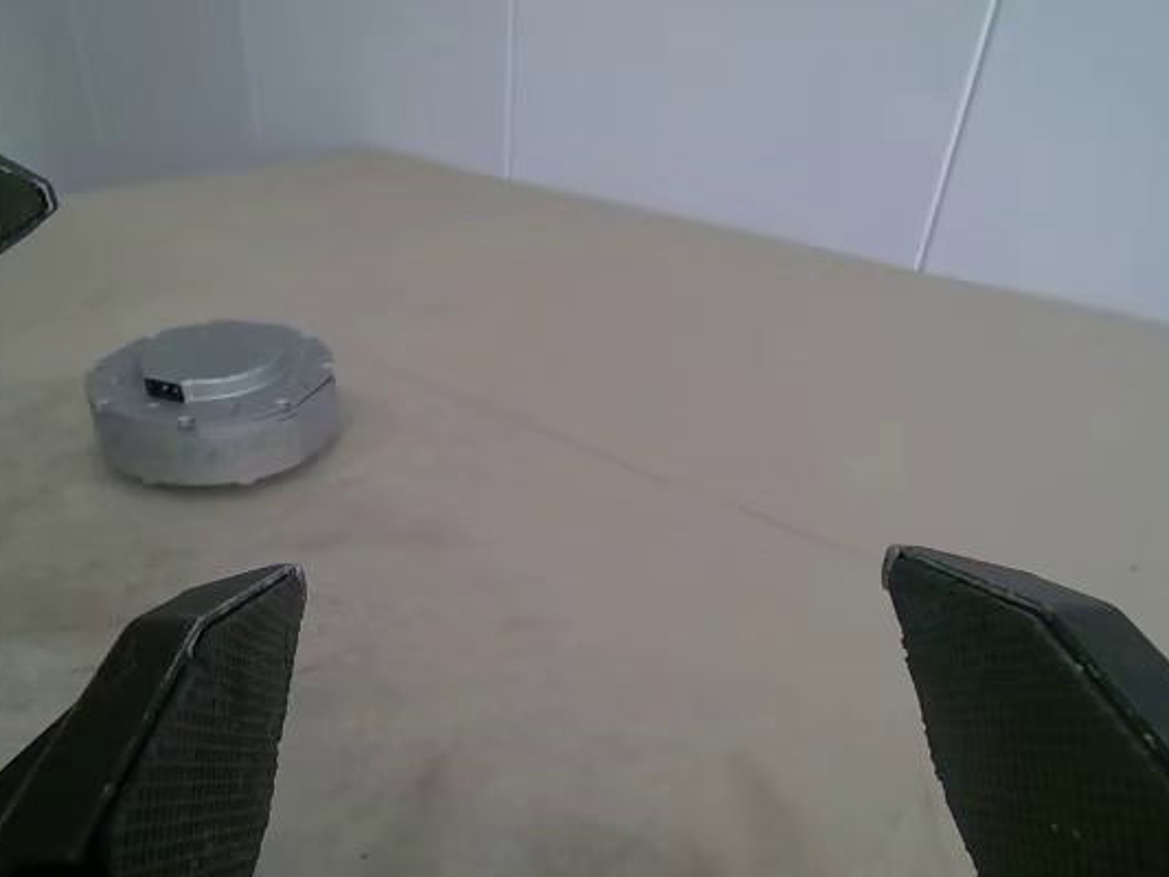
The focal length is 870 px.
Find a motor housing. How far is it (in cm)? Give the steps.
Location: (213, 406)
Opposite edges: (95, 425), (333, 385)
Size in the image = √((333 − 95)² + (425 − 385)²) = 241 px
Actual size ≈ 8.5 cm
Distance = focal length × actual size / size in the image = 870 × 8.5 / 241 = 30.7 cm
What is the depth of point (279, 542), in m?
0.292
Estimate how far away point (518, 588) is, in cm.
27.4
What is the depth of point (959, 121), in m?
0.543
